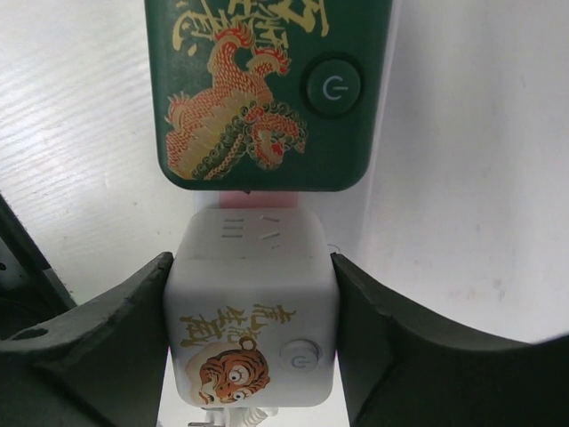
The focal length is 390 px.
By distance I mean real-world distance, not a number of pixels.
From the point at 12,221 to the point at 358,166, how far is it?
232 mm

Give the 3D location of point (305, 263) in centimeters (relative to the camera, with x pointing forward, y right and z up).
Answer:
(12.0, 0.6, -1.6)

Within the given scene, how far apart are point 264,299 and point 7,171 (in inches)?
7.36

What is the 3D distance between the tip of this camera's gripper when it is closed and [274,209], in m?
0.022

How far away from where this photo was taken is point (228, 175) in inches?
3.86

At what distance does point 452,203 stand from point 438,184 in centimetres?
1.3

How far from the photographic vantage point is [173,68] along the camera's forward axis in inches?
3.39

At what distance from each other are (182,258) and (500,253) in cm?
17.9

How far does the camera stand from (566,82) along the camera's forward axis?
0.581 feet

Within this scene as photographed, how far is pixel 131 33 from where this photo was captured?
0.174 metres

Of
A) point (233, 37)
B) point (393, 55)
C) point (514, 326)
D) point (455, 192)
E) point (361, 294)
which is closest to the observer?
point (233, 37)

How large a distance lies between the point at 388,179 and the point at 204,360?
12.9 cm

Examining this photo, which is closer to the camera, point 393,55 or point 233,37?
point 233,37

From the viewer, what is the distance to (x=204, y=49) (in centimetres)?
8.5

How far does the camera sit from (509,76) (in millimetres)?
177

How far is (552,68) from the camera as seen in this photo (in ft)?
0.573

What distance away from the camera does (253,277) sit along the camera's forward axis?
114 mm

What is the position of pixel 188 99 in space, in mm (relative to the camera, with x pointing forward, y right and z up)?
(89, -23, 27)

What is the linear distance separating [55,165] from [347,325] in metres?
0.181

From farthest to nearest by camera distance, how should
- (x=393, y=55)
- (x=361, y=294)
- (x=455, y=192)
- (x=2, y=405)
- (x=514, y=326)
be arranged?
1. (x=514, y=326)
2. (x=455, y=192)
3. (x=393, y=55)
4. (x=361, y=294)
5. (x=2, y=405)

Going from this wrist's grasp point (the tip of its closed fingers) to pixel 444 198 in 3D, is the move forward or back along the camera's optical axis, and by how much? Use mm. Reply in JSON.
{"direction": "forward", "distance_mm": 56}

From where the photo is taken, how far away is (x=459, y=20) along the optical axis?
6.59 inches

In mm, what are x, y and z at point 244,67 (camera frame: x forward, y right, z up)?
(87, -9, 33)

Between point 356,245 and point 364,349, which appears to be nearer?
point 364,349

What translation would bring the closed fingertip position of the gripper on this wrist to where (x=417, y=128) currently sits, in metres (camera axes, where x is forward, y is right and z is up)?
(0.040, 0.076, 0.060)

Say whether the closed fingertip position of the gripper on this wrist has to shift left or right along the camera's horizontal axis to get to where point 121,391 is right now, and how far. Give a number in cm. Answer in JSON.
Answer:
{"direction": "left", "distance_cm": 2.5}

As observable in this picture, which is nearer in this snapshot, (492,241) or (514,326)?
(492,241)
